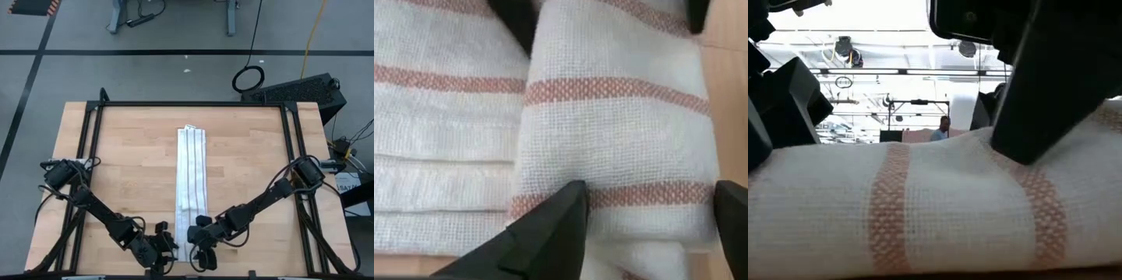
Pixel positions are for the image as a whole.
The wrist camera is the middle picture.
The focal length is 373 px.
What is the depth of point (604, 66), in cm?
11.6
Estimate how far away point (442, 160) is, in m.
0.13
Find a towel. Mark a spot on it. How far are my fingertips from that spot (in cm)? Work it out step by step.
Where the fingertips would meet: at (650, 203), depth ≈ 11.0 cm
Towel: at (613, 101), depth ≈ 11.4 cm
Forward = object depth − fingertip depth = 11.4 − 11.0 = 0.4 cm
Right of the fingertips ≈ -1.1 cm
Down from the fingertips ≈ -3.0 cm
Distance = √(forward² + right² + down²) = √(0.4² + (-1.1)² + (-3.0)²) = 3.2 cm
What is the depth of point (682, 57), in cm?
13.1
